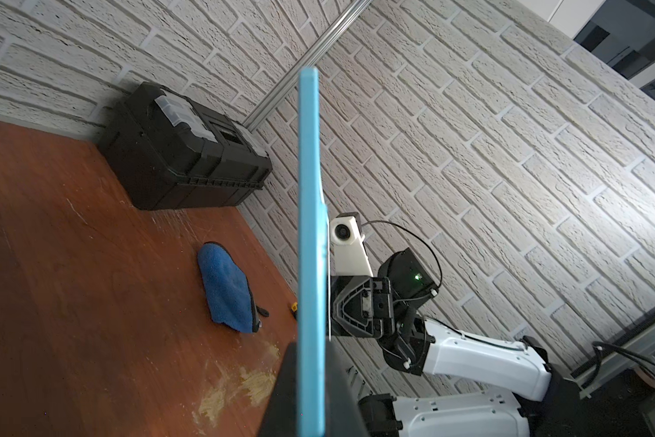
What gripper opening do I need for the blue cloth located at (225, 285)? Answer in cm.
9.0 cm.
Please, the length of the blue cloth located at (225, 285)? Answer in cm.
18.0 cm.
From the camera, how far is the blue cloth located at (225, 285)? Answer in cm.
55.6 cm.
